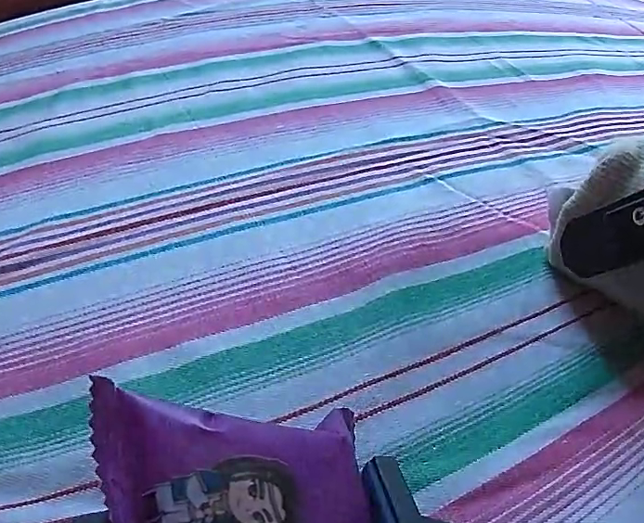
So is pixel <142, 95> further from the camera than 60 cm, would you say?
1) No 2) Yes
1)
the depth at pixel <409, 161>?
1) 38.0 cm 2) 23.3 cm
2)
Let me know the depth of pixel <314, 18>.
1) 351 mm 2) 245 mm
1)
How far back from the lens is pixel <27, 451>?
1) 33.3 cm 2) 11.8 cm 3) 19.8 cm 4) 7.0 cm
2)
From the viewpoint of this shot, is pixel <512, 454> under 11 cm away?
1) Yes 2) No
2)
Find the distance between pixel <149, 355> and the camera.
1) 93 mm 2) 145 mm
2)
